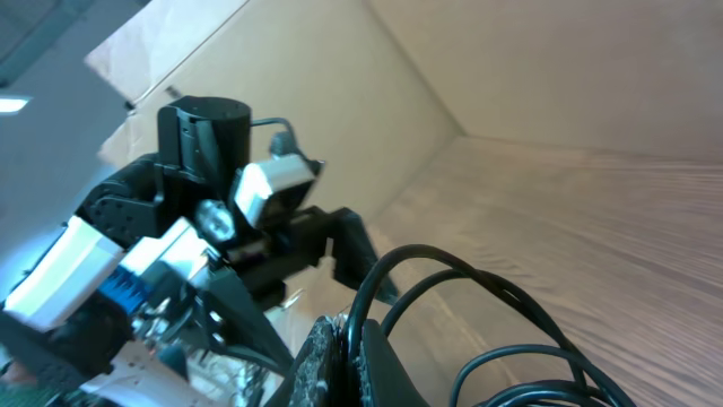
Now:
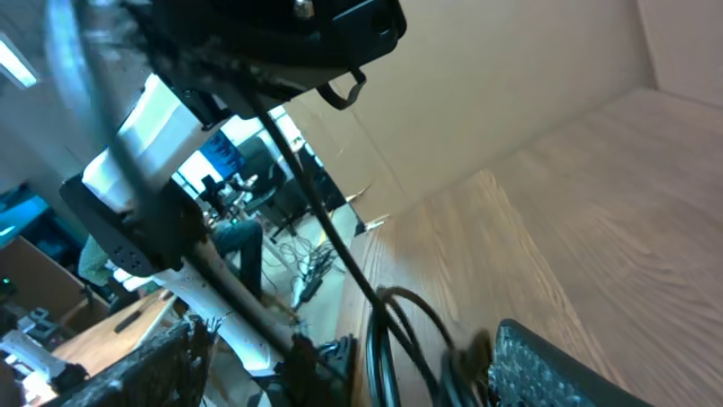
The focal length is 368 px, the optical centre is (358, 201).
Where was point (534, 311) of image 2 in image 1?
[422, 317]
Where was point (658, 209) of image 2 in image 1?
[480, 215]
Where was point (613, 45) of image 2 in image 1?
[428, 112]
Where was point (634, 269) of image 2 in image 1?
[475, 260]
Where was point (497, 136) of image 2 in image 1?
[371, 196]
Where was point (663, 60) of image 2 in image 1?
[459, 115]
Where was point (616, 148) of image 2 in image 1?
[451, 182]
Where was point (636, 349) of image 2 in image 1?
[485, 313]
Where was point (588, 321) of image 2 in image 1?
[455, 308]
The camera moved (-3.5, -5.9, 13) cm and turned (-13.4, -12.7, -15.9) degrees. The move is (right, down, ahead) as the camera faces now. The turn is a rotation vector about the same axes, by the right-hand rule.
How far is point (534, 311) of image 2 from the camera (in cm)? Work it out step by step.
Same point in image 1: (422, 317)
Lens distortion: small
Corrected for the turn = (422, 317) rotated by (13.4, 12.7, 15.9) degrees = (481, 256)
Parallax in y = 256 - 311 = -55 px
Pixels from centre = 256 - 201 = 55 px
Depth = (focal length * move down - pixels from centre * move ahead) / parallax = (368 * (-5.9) - 55 * 13) / (-55) = (-2171.2 - 715) / (-55) = -2886.2 / (-55) = 52.5 cm
